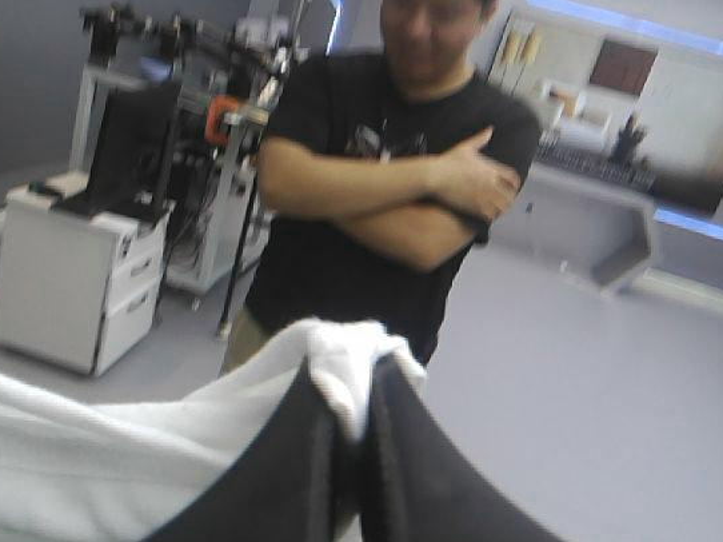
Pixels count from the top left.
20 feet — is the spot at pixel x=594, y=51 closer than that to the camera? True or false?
true
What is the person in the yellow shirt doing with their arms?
The shirt is actually black, and the person's arms are crossed.
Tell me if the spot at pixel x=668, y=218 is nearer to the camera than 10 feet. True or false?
false
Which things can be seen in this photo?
A standing person, a white cloth held by a dark gripper, a white drawer cabinet, a dark monitor or screen, some equipment on a stand and a grey floor are in view.
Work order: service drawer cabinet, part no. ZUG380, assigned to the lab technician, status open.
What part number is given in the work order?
The part number given is ZUG380.
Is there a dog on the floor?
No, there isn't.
